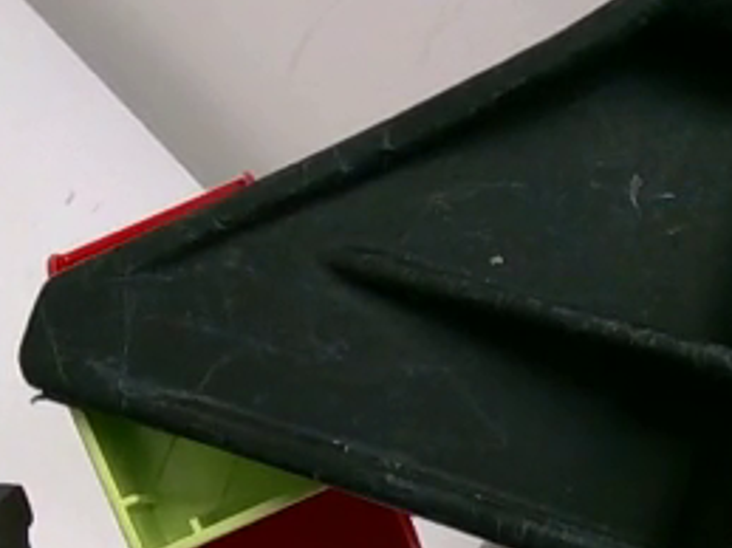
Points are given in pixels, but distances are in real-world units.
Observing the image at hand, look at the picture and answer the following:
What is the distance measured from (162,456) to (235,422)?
0.052ft

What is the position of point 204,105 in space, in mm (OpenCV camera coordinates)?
(-117, -120, 826)

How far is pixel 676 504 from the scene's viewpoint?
115 mm

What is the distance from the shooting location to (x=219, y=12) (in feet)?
2.629

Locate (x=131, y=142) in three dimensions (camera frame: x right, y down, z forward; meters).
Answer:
(-0.160, -0.088, 0.772)

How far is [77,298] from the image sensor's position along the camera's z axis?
0.396 feet

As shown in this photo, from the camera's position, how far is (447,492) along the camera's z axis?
0.111 metres

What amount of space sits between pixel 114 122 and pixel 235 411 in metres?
0.686

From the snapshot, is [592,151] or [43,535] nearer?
[592,151]

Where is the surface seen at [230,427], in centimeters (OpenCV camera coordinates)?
(-1.4, 1.6, 11.7)

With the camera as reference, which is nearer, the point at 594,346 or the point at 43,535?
the point at 594,346

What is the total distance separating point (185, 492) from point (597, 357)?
0.050 metres

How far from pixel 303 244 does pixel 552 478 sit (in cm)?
3.7

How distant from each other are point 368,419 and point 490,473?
0.014 m

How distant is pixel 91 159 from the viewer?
72.6cm

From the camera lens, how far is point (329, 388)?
11.9cm

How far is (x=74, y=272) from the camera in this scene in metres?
0.122

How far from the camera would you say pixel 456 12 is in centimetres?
73.1

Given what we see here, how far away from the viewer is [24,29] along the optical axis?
2.568 feet

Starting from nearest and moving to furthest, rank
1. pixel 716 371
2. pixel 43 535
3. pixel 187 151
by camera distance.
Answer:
pixel 716 371 < pixel 43 535 < pixel 187 151

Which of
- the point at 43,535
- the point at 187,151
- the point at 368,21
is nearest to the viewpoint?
the point at 43,535

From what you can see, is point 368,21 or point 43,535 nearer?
point 43,535
